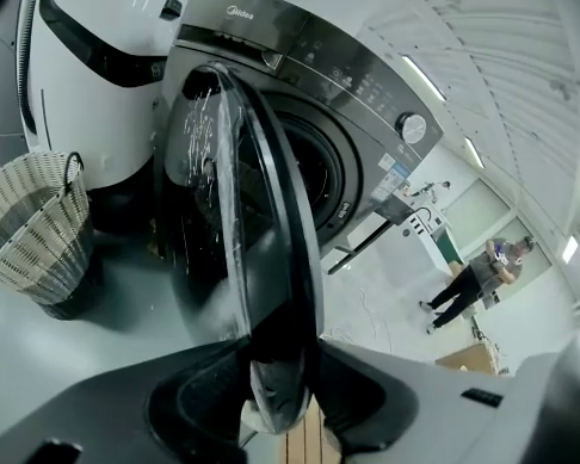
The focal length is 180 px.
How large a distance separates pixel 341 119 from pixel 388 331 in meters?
1.928

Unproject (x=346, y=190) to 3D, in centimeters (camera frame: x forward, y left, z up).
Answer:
(45.8, -14.6, 10.9)

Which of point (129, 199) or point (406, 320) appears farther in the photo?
point (406, 320)

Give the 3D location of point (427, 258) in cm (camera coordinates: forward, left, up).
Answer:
(177.4, -157.3, -26.1)

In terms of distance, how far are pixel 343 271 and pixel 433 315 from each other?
1866mm

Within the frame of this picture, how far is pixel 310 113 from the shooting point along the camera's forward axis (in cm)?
32.3

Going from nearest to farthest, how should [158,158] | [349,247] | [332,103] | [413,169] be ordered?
[332,103] → [158,158] → [413,169] → [349,247]

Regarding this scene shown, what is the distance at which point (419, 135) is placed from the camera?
33.4 centimetres

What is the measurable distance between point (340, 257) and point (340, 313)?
482 mm

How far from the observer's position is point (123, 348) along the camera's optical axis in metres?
0.385

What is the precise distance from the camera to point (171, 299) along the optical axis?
22.27 inches

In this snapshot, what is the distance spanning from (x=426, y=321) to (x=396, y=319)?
0.795 metres

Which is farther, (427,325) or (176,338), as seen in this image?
(427,325)

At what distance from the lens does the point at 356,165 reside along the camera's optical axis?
15.86 inches

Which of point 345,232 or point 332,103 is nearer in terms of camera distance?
point 332,103

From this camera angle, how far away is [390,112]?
0.315 metres

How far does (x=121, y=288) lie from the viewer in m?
0.494

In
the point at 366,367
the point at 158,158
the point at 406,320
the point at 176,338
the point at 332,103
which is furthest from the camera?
the point at 406,320

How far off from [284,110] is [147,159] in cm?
67.2

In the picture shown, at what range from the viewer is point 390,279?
210.1 cm

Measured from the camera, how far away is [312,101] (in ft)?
0.996

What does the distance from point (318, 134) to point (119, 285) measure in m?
0.818

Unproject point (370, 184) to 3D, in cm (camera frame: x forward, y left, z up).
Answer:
(43.3, -20.1, 12.2)
